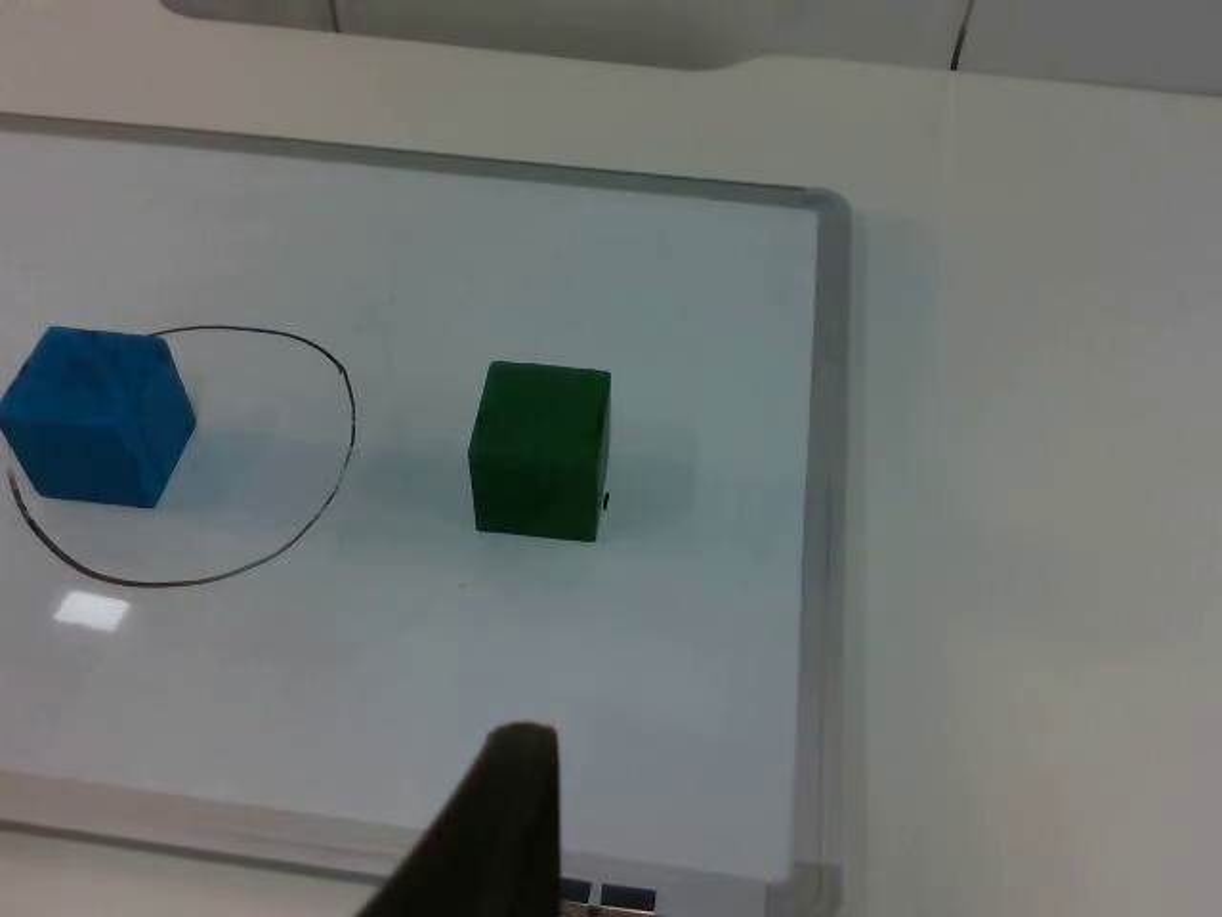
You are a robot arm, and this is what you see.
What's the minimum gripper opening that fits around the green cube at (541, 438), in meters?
0.051 meters.
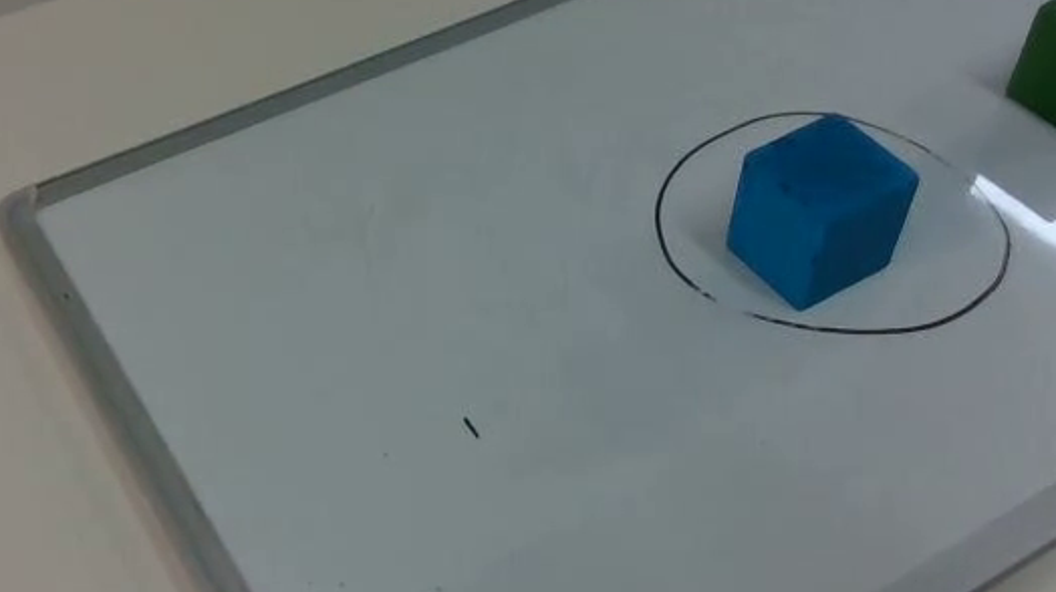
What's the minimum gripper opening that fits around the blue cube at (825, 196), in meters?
0.076 meters.
